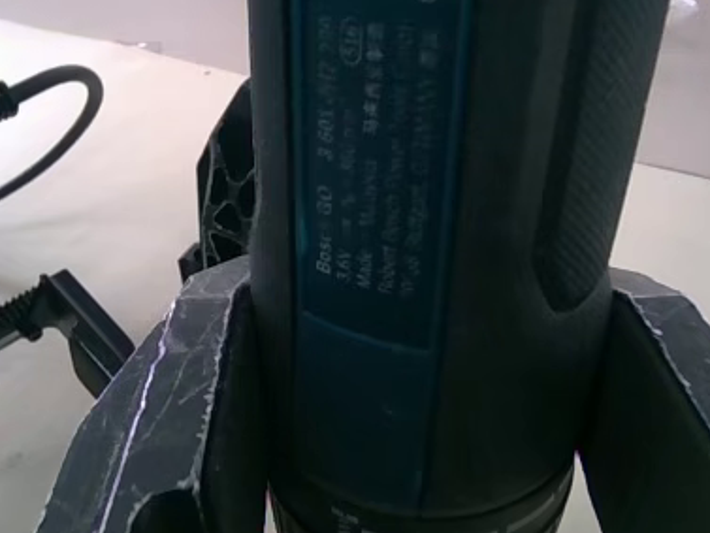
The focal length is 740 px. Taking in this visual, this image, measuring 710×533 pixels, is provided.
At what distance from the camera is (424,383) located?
6.9 centimetres

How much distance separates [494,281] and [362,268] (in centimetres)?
1.1

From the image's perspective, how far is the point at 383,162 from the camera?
60 mm

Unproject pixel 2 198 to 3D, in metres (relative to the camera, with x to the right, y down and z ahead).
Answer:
(-0.168, -0.032, 0.351)

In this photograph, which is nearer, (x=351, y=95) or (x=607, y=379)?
(x=351, y=95)

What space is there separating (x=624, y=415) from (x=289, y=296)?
0.119 feet

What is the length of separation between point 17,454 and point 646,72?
244 mm

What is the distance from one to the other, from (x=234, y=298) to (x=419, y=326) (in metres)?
0.022

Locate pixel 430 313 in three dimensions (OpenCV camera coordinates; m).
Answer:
(0.007, 0.004, 0.065)

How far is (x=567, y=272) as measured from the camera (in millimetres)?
66

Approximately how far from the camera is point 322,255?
6.6cm

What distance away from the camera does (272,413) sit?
82 millimetres

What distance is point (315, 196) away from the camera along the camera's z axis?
0.209 ft

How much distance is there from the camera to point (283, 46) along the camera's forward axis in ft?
0.196

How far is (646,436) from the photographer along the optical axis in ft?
0.235

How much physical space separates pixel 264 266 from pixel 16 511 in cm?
20.2

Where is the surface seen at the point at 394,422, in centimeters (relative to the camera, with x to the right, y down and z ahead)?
(0.4, 1.5, 7.2)

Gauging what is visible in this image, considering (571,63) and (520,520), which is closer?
(571,63)

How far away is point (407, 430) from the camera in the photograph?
7.2 centimetres

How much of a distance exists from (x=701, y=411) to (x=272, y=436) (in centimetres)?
4.4

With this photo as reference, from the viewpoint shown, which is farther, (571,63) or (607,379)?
(607,379)
